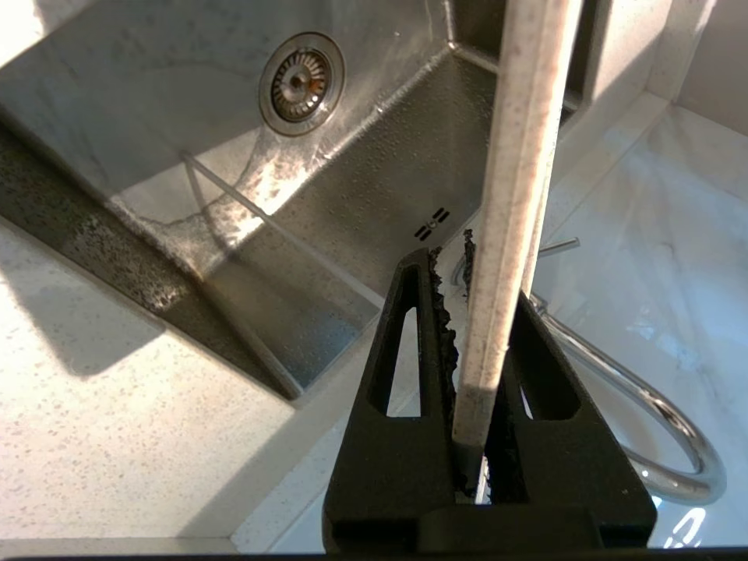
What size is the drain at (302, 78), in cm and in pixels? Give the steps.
Physical size ≈ 11.1 cm
Edge pixels: (286, 135), (315, 34)
Size in pixels = √((315 − 286)² + (135 − 34)²) = 105 px
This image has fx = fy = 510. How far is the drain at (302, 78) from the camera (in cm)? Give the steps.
Depth = focal length × physical size / size in pixels = 510 × 11.1 / 105 = 53.9 cm
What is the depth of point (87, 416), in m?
0.300
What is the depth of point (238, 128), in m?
0.521
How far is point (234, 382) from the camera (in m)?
0.395
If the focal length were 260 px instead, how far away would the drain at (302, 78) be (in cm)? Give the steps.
Depth = focal length × physical size / size in pixels = 260 × 11.1 / 105 = 27.5 cm
